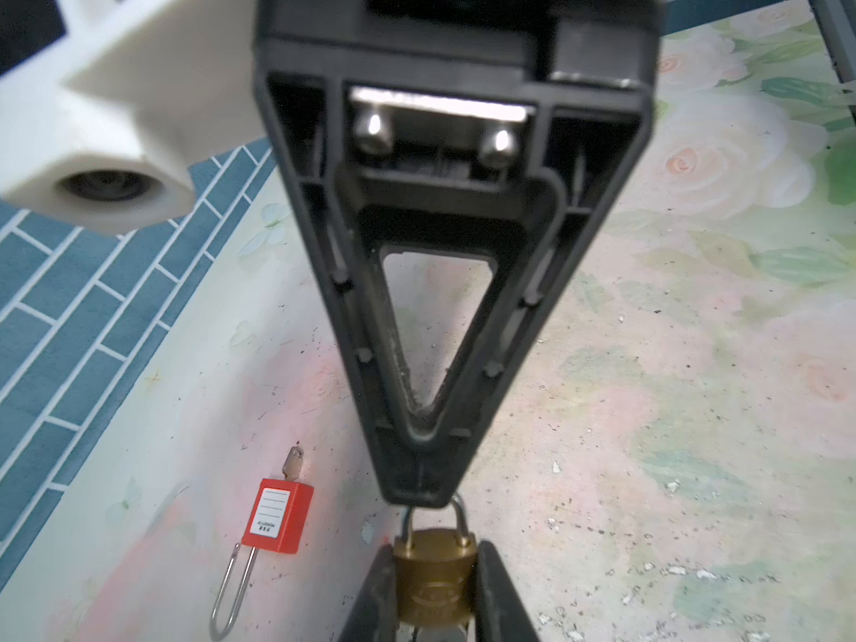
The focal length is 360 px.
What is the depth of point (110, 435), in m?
0.433
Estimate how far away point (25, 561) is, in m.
0.384
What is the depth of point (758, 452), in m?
0.197
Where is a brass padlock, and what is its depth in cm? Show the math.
Pixel: (435, 553)
Edge pixels: (395, 564), (476, 558)
Size in pixels = sqrt((476 - 395)^2 + (564 - 558)^2) = 81 px
Real size ≈ 1.9 cm
Distance from the camera = focal length * real size / size in pixels = 360 * 1.9 / 81 = 8.4 cm
